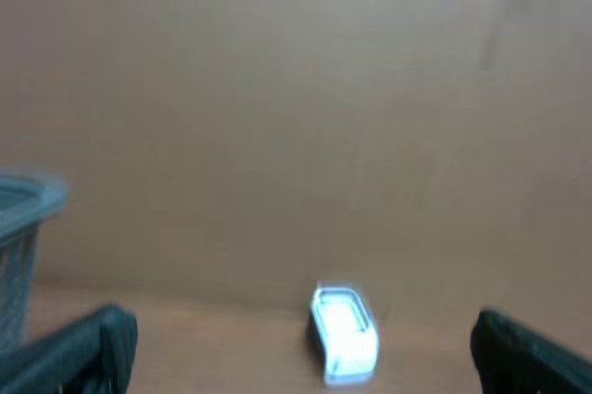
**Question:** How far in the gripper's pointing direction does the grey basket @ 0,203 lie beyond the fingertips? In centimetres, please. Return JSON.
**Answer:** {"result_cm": 22.7}

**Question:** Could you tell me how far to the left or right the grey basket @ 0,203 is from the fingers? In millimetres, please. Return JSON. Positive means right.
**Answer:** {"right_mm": -285}

